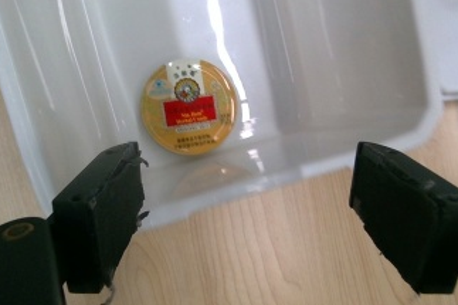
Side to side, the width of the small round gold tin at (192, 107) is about 2.8 inches.
